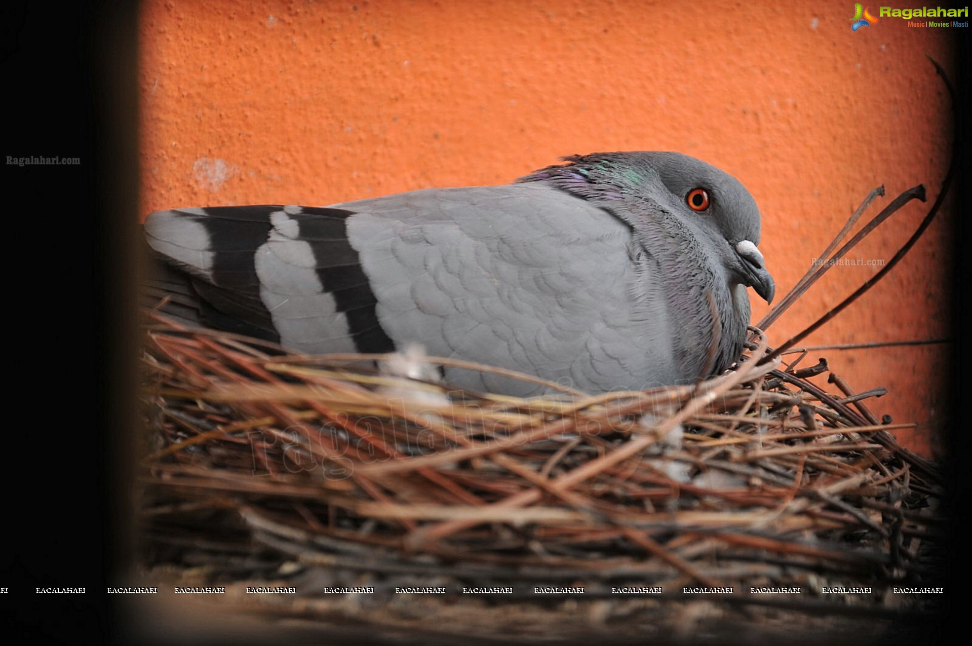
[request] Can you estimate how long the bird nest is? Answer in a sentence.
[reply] I'd guess 29.5 cm.
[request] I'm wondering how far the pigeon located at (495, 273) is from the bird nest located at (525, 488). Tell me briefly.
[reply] Close to 11.4 cm.
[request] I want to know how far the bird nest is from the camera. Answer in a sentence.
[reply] It's roughly 30.6 cm from the lens.
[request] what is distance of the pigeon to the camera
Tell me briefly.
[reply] 38.5 cm from the camera.
